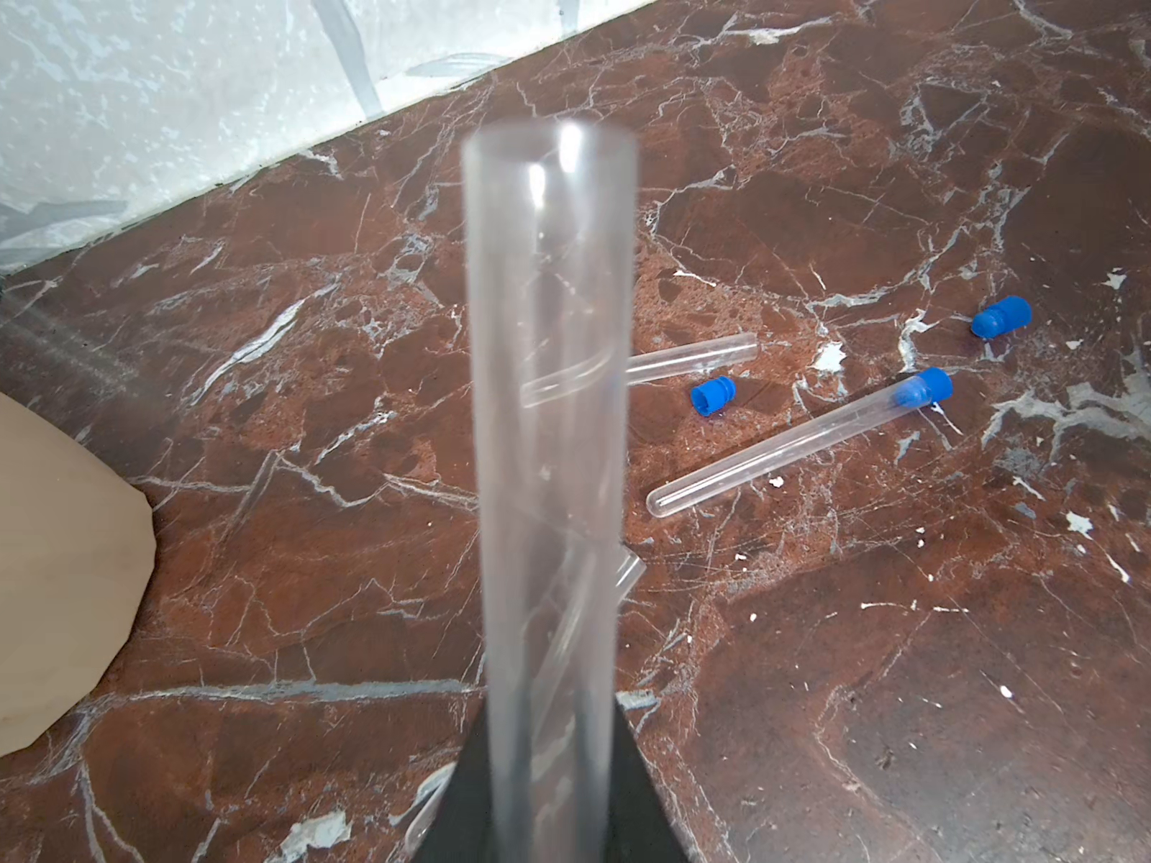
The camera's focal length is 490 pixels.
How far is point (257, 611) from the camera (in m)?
0.260
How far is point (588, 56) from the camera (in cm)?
42.4
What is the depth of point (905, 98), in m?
0.345
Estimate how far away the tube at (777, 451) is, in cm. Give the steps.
Physical size ≈ 16.0 cm
Endpoints: (647, 507), (948, 378)
Apparent size = sqrt((948 - 647)^2 + (507 - 378)^2) = 327 px
Distance from the camera = focal length * physical size / apparent size = 490 * 16.0 / 327 = 24.0 cm
